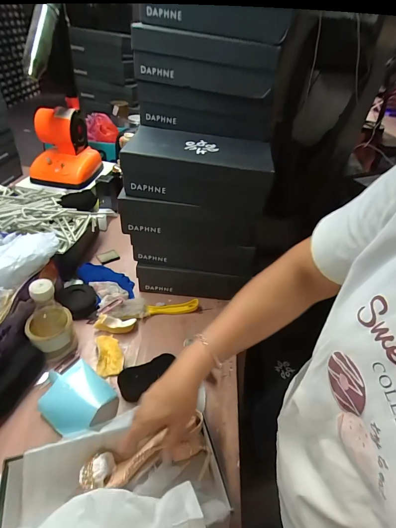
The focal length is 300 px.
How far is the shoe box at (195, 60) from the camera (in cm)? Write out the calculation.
Opposite edges: (131, 48), (275, 72)
Actual span ≈ 30.7 cm
Span in the image = sqrt((275 - 131)^2 + (72 - 48)^2) = 146 px
Distance = focal length * actual span / span in the image = 300 * 30.7 / 146 = 63.1 cm
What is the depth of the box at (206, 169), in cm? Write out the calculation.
Opposite edges: (120, 159), (272, 181)
Actual span ≈ 33.7 cm
Span in the image = sqrt((272 - 120)^2 + (181 - 159)^2) = 154 px
Distance = focal length * actual span / span in the image = 300 * 33.7 / 154 = 65.6 cm
